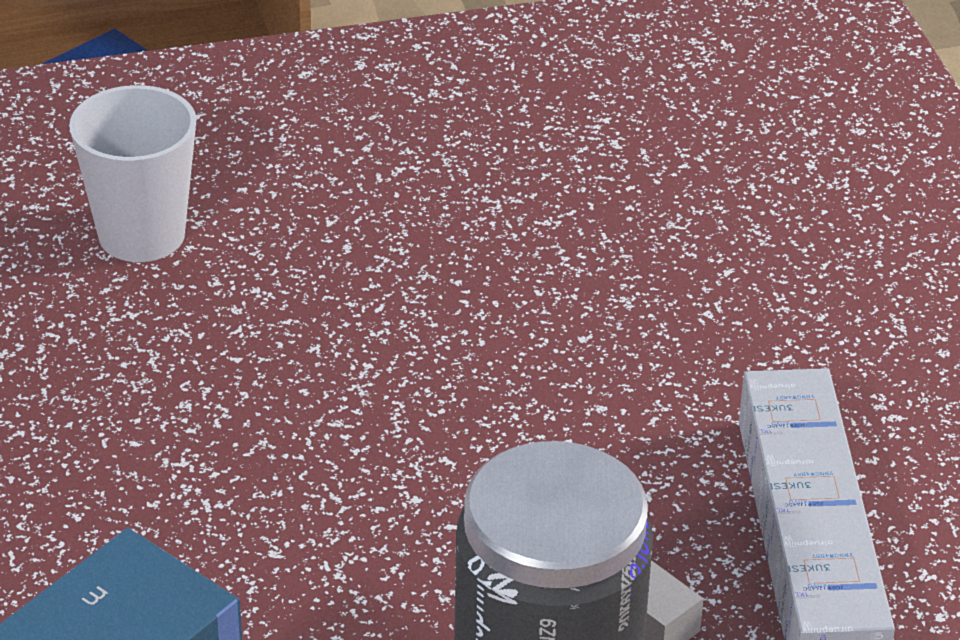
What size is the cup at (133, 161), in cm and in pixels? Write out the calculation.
True span ≈ 9.6 cm
Opposite edges: (133, 85), (133, 261)
Apparent span = 261 - 85 = 176 px
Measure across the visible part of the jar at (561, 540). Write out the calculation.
True span ≈ 8.2 cm
Opposite edges: (456, 540), (652, 540)
Apparent span = 652 - 456 = 196 px
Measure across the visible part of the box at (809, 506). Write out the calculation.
True span ≈ 5.2 cm
Opposite edges: (759, 517), (860, 496)
Apparent span = √((860 - 759)² + (517 - 496)²) = 103 px
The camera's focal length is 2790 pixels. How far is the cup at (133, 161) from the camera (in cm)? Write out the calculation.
Distance = focal length · true span / apparent span = 2790 · 9.6 / 176 = 152.2 cm
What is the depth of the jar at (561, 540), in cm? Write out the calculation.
Distance = focal length · true span / apparent span = 2790 · 8.2 / 196 = 116.7 cm
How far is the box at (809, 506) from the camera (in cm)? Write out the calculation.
Distance = focal length · true span / apparent span = 2790 · 5.2 / 103 = 140.9 cm
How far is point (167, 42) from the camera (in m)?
3.018
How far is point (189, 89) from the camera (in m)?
1.647
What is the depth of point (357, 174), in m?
1.587
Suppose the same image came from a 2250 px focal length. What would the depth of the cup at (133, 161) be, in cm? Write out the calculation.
Distance = focal length · true span / apparent span = 2250 · 9.6 / 176 = 122.7 cm
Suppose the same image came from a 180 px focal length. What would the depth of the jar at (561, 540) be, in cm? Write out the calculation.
Distance = focal length · true span / apparent span = 180 · 8.2 / 196 = 7.5 cm
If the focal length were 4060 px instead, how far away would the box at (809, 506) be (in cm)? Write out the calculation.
Distance = focal length · true span / apparent span = 4060 · 5.2 / 103 = 205.0 cm
